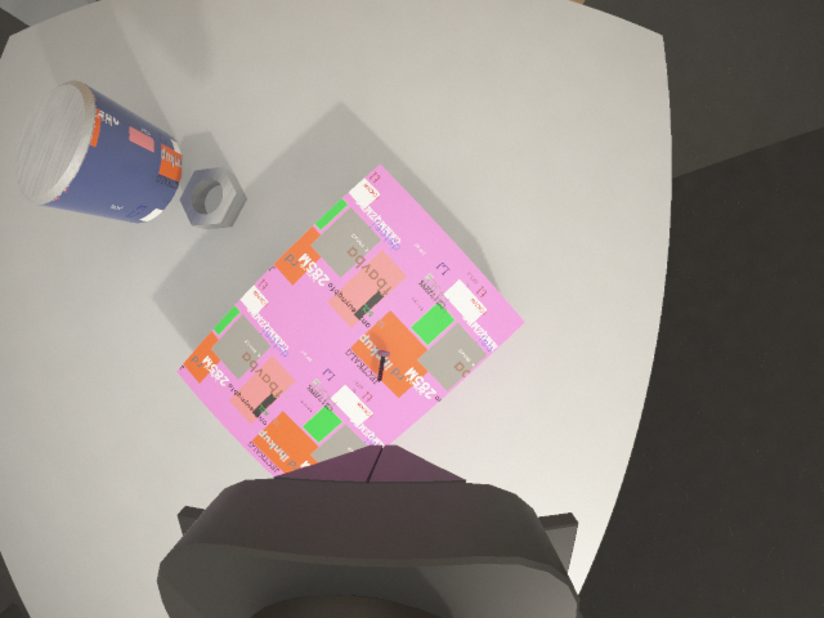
Query: If I'm looking through this camera, how far away is the can, in cm? Reply in plain English.
Result: Maybe 15.5 centimetres.
Query: left/right distance from the fingertips to the bolt
Answer in cm. Reply in plain English.
Result: 0.7 centimetres left, roughly.
Query: What horizontal-and-vertical displacement aligns the gripper with the nut, in cm? Reply in plain English.
Result: Approximately 13.6 centimetres left and 13.0 centimetres up.
Query: Going 30 centimetres along the direction the fingers point: short of the nut still? True or false?
Result: False.
Query: How far left or right should I steer the arm to line up with the book, in cm? Reply in plain English.
Result: 3.4 centimetres left, roughly.
Query: In the gripper frame, how far must I translate up or down so I'm aligned with the book, in cm? Reply in plain English.
Result: Just 4.0 centimetres up.
Query: What is the up/down distance the TCP must travel in the tool frame to align with the bolt, in cm? Reply in plain English.
Result: 2.1 centimetres up in the tool frame.
Query: If I want the fingers aimed exactly at the surface at (524,240), how do I shift them without going forward, in cm? Reply in plain English.
Result: 8.7 centimetres right and 9.5 centimetres up, roughly.
